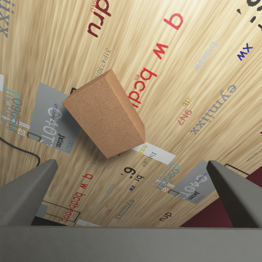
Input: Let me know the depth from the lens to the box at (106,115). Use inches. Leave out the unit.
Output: 8.0
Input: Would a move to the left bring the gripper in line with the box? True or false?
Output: True
